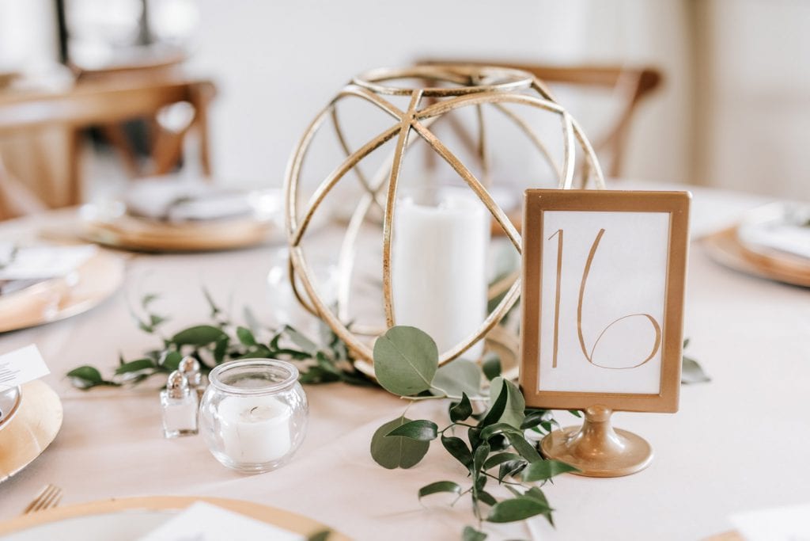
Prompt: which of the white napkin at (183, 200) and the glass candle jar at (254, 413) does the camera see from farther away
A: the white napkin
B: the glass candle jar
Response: A

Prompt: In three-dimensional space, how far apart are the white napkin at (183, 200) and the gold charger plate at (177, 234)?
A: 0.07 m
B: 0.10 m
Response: A

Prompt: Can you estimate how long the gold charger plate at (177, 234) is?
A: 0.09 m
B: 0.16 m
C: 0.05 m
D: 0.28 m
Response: D

